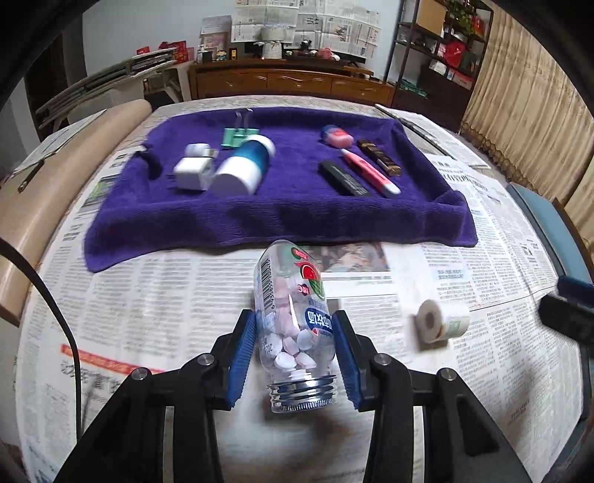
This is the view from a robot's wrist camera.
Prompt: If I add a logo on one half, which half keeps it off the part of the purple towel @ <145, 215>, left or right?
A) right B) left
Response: A

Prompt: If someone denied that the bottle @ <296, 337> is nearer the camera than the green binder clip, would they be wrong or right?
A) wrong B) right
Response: A

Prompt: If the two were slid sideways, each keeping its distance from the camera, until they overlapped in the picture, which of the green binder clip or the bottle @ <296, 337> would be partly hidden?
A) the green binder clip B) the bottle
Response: A

